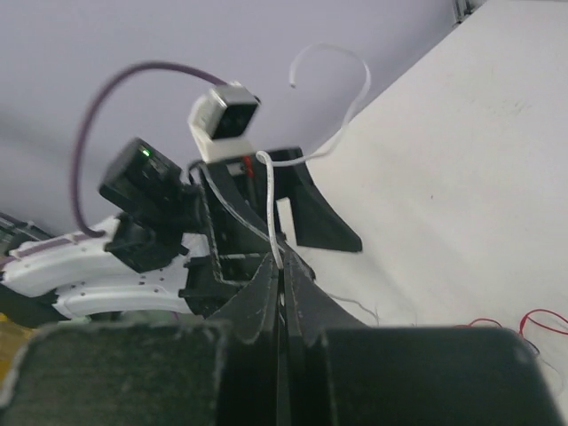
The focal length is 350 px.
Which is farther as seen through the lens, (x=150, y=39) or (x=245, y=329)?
(x=150, y=39)

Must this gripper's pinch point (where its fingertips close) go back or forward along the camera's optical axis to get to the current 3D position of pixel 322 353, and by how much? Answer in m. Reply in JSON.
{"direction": "back", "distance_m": 0.115}

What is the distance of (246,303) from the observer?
8.9cm

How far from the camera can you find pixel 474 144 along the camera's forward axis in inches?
21.49

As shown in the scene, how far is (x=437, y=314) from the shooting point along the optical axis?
43.4 centimetres

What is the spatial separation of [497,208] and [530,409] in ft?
1.692

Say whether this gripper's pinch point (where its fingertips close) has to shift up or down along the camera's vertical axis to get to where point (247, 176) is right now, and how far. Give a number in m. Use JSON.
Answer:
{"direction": "up", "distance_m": 0.054}

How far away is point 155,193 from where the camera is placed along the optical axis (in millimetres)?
320

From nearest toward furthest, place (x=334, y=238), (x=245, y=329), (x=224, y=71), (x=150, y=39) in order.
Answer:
1. (x=245, y=329)
2. (x=334, y=238)
3. (x=150, y=39)
4. (x=224, y=71)

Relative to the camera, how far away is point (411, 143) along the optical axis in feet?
2.028

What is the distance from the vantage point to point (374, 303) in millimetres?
486

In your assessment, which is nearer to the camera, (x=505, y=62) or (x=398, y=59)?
(x=505, y=62)

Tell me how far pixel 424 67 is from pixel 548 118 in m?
0.291

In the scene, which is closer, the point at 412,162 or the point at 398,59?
the point at 412,162

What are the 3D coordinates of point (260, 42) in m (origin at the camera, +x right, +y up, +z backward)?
(-0.047, 0.337, -0.661)

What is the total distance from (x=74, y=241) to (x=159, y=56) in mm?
368

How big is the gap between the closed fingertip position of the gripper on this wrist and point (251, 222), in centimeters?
10.9

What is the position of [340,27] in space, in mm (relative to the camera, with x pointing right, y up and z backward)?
(114, 390, -708)

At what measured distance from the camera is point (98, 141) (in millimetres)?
638

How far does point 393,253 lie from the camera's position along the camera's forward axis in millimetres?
516

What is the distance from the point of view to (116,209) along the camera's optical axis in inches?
28.48

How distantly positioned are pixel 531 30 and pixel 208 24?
0.577 m

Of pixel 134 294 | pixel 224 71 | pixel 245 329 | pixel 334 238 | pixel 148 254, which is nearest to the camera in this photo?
pixel 245 329

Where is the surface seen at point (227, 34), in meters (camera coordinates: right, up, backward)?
(-0.105, 0.337, -0.631)

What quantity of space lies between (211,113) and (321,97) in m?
0.543

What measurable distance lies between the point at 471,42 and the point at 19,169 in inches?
35.05

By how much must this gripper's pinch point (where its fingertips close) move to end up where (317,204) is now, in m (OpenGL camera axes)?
(0.031, 0.030, -0.171)
